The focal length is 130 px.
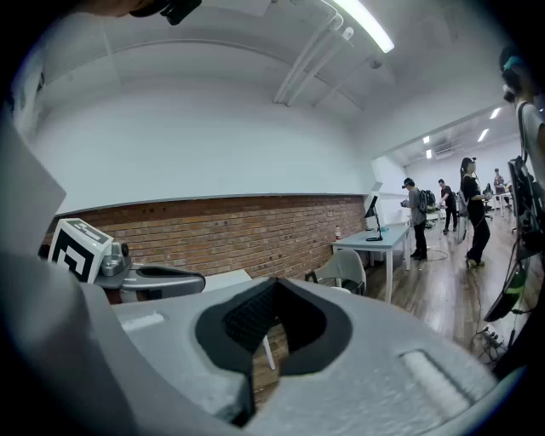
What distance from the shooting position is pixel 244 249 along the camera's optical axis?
116.2cm

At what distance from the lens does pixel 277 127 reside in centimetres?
135.8

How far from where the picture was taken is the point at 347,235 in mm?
1881

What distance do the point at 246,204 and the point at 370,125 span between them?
2822 millimetres

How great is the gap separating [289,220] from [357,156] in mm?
2089

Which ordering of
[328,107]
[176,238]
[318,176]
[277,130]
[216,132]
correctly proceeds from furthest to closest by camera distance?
[328,107]
[318,176]
[277,130]
[216,132]
[176,238]

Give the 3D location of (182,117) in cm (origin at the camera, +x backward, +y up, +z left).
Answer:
(-90.3, 95.3, 89.0)

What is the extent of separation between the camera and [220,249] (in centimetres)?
106.5

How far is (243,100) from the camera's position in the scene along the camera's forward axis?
121.7 cm

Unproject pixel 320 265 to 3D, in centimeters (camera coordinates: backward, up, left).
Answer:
(-154.8, -64.2, -59.1)

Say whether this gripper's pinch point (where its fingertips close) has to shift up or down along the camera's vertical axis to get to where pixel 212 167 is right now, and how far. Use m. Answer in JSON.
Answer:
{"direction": "up", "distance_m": 0.464}

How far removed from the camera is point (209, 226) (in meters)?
1.05

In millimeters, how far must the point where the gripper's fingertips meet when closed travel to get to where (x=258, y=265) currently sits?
1183

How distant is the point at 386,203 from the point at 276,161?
283.1 centimetres

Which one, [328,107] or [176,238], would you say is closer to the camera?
[176,238]

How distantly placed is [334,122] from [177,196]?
275.4cm

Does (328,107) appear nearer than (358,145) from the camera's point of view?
Yes

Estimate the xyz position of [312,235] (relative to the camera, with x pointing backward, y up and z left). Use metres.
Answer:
(-1.543, -0.246, -0.461)

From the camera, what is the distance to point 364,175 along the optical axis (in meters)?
2.15

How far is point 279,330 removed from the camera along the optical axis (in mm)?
1101

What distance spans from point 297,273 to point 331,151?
1817mm

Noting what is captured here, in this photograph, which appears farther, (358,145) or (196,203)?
(358,145)

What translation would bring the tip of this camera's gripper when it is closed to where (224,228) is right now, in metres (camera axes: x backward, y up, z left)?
(-1.001, -0.065, 0.445)

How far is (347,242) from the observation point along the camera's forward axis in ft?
5.00

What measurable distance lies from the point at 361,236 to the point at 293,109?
2117 millimetres

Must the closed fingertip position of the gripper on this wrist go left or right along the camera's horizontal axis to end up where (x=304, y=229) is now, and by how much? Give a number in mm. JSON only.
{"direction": "right", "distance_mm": 360}

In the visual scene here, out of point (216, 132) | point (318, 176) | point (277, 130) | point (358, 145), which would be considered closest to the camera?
point (216, 132)
